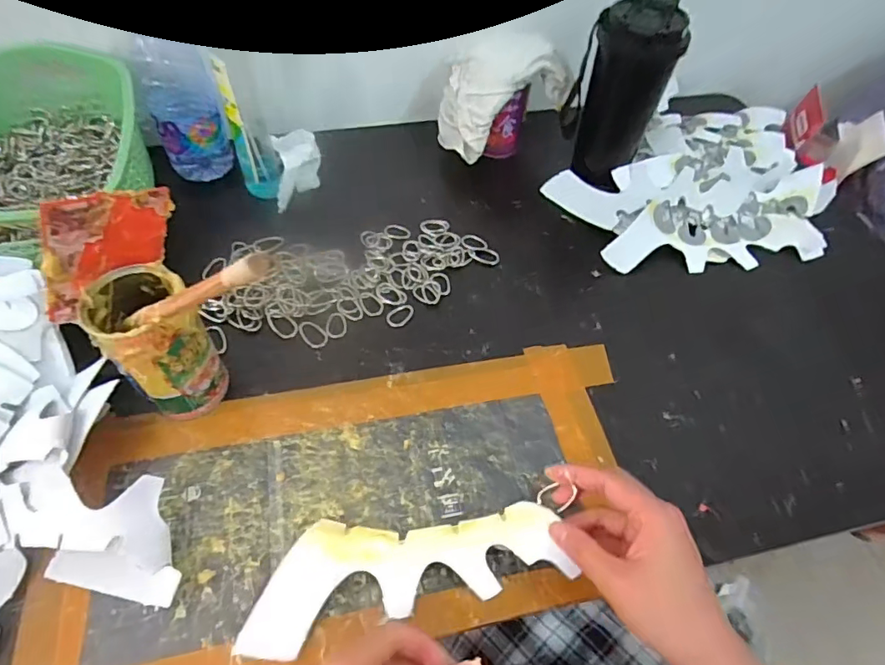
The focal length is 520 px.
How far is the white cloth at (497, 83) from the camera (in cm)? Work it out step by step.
Edges: (438, 142), (565, 59)
True size ~ 17.7 cm
Size in the image = sqrt((565 - 438)**2 + (142 - 59)**2) = 152 px
Distance from the camera = focal length * true size / size in the image = 520 * 17.7 / 152 = 60.6 cm
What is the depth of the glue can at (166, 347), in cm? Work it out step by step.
Edges: (110, 272), (203, 412)
True size ~ 13.0 cm
Size in the image = sqrt((203 - 110)**2 + (412 - 272)**2) = 168 px
Distance from the camera = focal length * true size / size in the image = 520 * 13.0 / 168 = 40.2 cm
